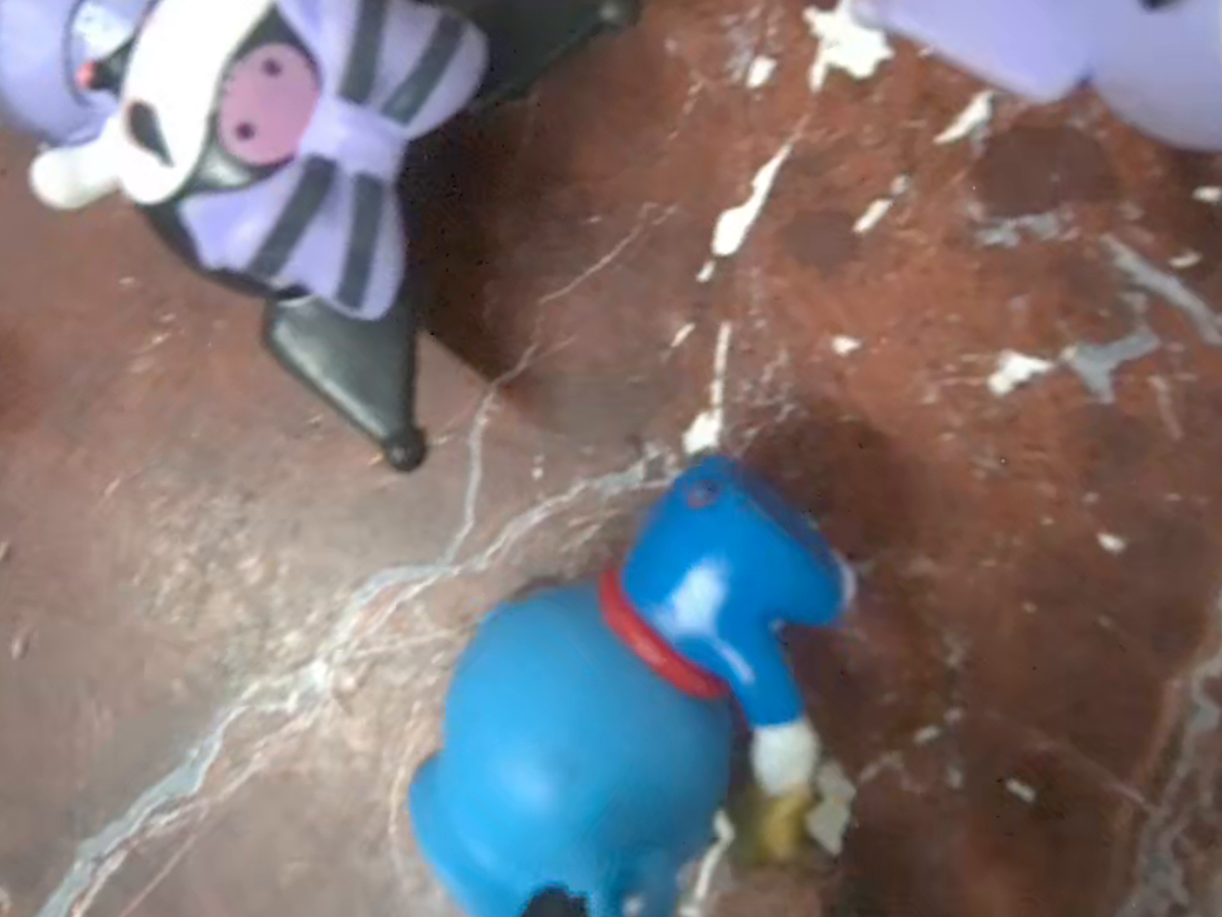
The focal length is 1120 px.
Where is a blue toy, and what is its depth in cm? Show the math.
Pixel: (612, 684)
Opposite edges: (453, 892), (827, 544)
Apparent size = √((827 - 453)² + (892 - 544)²) = 511 px
Real size ≈ 4.6 cm
Distance = focal length × real size / apparent size = 1120 × 4.6 / 511 = 10.1 cm
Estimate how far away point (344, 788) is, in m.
0.13
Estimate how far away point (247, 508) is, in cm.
13.9
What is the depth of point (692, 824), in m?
0.11
